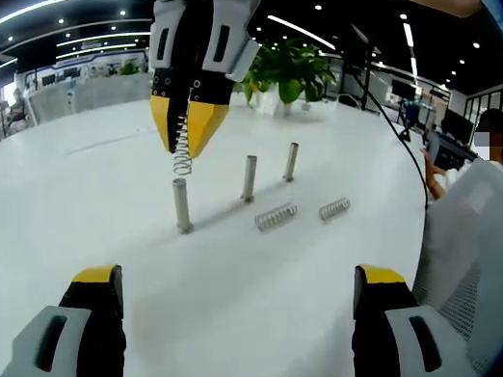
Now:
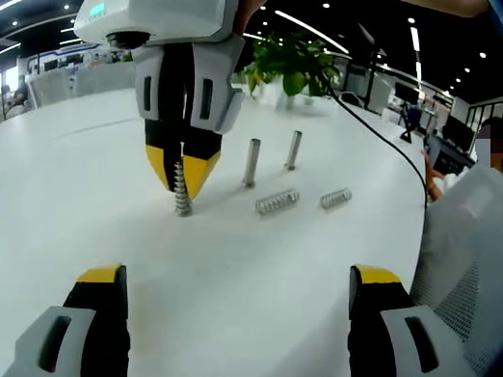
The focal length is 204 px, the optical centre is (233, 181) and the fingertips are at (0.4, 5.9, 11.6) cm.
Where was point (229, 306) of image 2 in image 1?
[230, 319]
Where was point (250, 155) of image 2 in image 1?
[247, 171]
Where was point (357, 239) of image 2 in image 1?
[358, 247]
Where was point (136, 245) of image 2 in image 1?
[136, 260]
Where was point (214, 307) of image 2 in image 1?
[215, 320]
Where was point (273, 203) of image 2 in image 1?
[271, 218]
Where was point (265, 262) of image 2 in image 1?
[265, 277]
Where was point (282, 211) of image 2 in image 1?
[282, 225]
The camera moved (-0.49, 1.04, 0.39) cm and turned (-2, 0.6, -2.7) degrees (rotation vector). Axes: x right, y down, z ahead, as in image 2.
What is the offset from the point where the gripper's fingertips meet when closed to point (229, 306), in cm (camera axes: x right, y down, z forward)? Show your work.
Match in image 1: (230, 319)
Lens distortion: too large to triangulate
Depth ~ 12.4 cm
Right of the camera ~ -0.3 cm
Down from the camera ~ 8.8 cm
Offset = (right, down, depth) - fingertips = (-0.3, 8.8, 12.4) - (0.4, 5.9, 11.6) = (-0.7, 2.9, 0.8) cm
Between the fingers? no
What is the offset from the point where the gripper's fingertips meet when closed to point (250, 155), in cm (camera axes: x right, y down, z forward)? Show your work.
Match in image 1: (247, 171)
Lens distortion: small
With the camera's turn undone = (247, 171) rotated by (2, -0.6, 2.7) degrees = (246, 164)
Disparity in y = 164 - 155 = 9 px, too small to triangulate
Depth ~ 22.8 cm
Right of the camera = (x - centre x) * depth / focal length = (250 - 233) * 22.8 / 204 = 1.9 cm
Down from the camera = (y - centre y) * depth / focal length = (155 - 181) * 22.8 / 204 = -2.9 cm
Offset = (right, down, depth) - fingertips = (1.9, -2.9, 22.8) - (0.4, 5.9, 11.6) = (1.5, -8.8, 11.2) cm
Between the fingers? no
